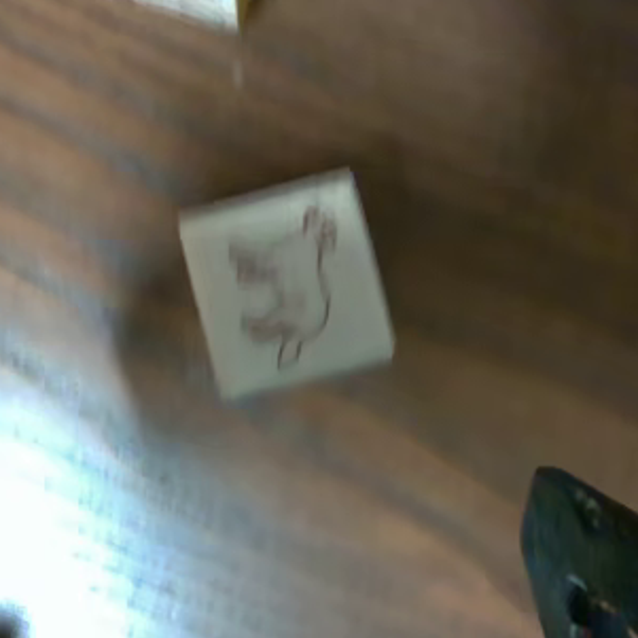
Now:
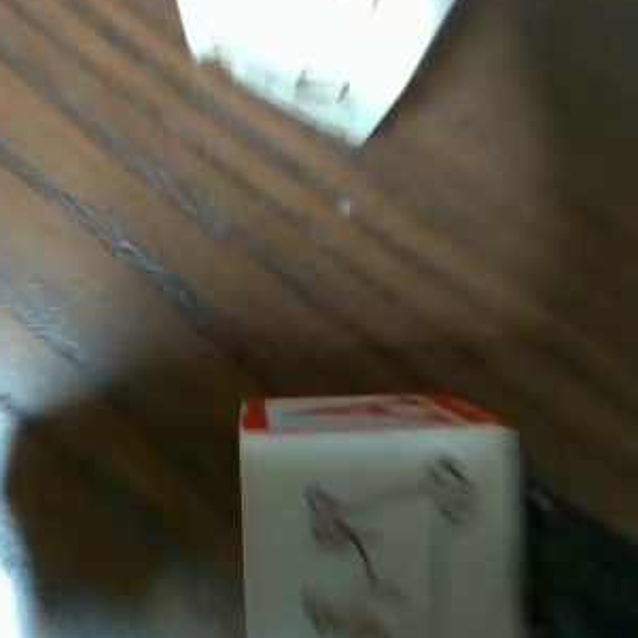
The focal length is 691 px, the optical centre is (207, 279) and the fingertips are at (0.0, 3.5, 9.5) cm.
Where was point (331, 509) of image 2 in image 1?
[247, 260]
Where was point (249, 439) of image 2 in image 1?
[184, 228]
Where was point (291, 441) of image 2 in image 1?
[210, 222]
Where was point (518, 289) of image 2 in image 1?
[372, 110]
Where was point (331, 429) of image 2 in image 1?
[235, 208]
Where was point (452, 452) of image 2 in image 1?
[314, 202]
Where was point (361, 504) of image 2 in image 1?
[265, 251]
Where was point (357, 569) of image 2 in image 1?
[271, 292]
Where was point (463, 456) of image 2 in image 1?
[322, 203]
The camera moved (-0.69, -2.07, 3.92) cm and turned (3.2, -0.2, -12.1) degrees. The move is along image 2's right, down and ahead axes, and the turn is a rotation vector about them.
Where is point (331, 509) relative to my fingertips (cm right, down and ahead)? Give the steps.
Same point in image 1: (247, 260)
Lens distortion: small
With the camera's turn undone = (247, 260) rotated by (-3.2, 0.2, 12.1) degrees = (248, 307)
Disparity in y = 307 − 509 = -202 px
Pixels from centre = 307 − 279 = 28 px
Depth = (focal length × move down − pixels from centre × move ahead) / disparity = (691 × (-2.07) − 28 × 3.92) / (-202) = (-1430.37 − 109.76) / (-202) = -1540.13 / (-202) = 7.6 cm
Right of the camera = (x − centre x) × depth / focal length = (331 − 207) × 7.6 / 691 = 1.4 cm
Down from the camera = (y − centre y) × depth / focal length = (509 − 279) × 7.6 / 691 = 2.5 cm
Offset = (right, down, depth) − fingertips = (1.4, 2.5, 7.6) − (0.0, 3.5, 9.5) = (1.4, -1.0, -1.9) cm
Between the fingers? maybe
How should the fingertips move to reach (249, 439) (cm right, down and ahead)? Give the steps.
Same point in image 1: (184, 228)
Lens distortion: small
With the camera's turn undone = (184, 228) rotated by (-3.2, 0.2, 12.1) degrees = (194, 263)
Disparity in y = 263 − 439 = -176 px
Pixels from centre = 263 − 279 = -16 px
Depth = (focal length × move down − pixels from centre × move ahead) / disparity = (691 × (-2.07) − (-16) × 3.92) / (-176) = (-1430.37 − (-62.72)) / (-176) = -1367.65 / (-176) = 7.8 cm
Right of the camera = (x − centre x) × depth / focal length = (249 − 207) × 7.8 / 691 = 0.5 cm
Down from the camera = (y − centre y) × depth / focal length = (439 − 279) × 7.8 / 691 = 1.8 cm
Offset = (right, down, depth) − fingertips = (0.5, 1.8, 7.8) − (0.0, 3.5, 9.5) = (0.5, -1.7, -1.7) cm
Between the fingers? no
